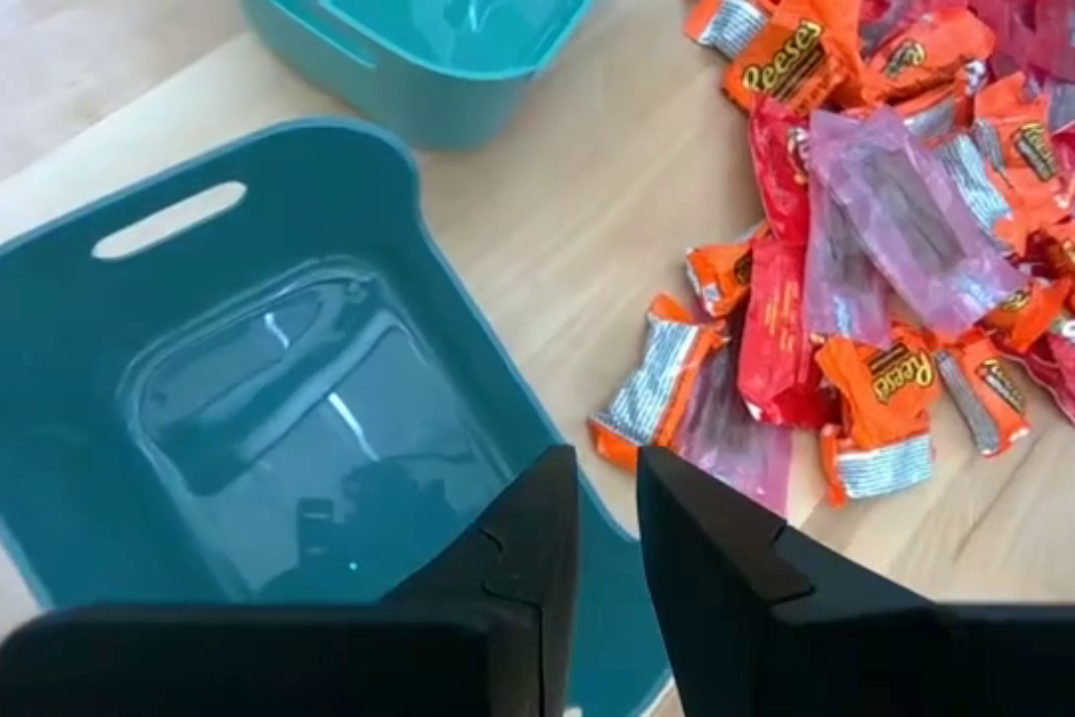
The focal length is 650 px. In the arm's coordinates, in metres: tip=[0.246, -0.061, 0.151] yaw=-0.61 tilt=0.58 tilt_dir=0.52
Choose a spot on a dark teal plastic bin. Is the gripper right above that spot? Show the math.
Dark teal plastic bin: at (22, 421)
Where the gripper would land: (464, 476)
Offset right in the image ≈ -0.137 m
Offset up in the image ≈ 0.016 m
Image right, in the arm's axes = (cos(yaw), sin(yaw)) = (cos(-0.61), sin(-0.61)) = (0.820, -0.573)
Image up, in the arm's axes = (-sin(yaw), cos(yaw)) = (0.573, 0.820)
Move = offset right × image right + offset up × image up = -0.137 × (0.820, -0.573) + 0.016 × (0.573, 0.820) = (-0.103, 0.092) m
New position = tip + move = (0.246, -0.061) + (-0.103, 0.092) = (0.143, 0.031) m
Length of the move = √((-0.103)² + 0.092²) = 0.138 m
Lined up (within 0.02 m)? 0.138 ≥ 0.02, so no
